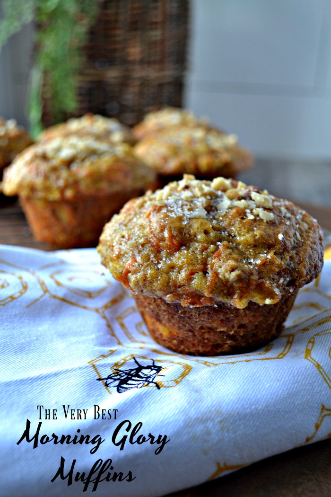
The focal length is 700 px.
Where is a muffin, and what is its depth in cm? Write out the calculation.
Position in the image: (213, 262)
Endpoints: (100, 252), (320, 270)
Span in pixels = sqrt((320 - 100)^2 + (270 - 252)^2) = 221 px
Real span: about 8.3 cm
Distance = focal length * real span / span in pixels = 700 * 8.3 / 221 = 26.3 cm
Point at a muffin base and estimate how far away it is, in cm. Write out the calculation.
Position in the image: (213, 326)
Endpoints: (146, 324), (281, 326)
Span in pixels = sqrt((281 - 146)^2 + (326 - 324)^2) = 135 px
Real span: about 5.2 cm
Distance = focal length * real span / span in pixels = 700 * 5.2 / 135 = 27.0 cm
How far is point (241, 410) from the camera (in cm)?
22.8
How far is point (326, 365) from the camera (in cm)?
24.5
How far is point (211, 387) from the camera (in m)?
0.234
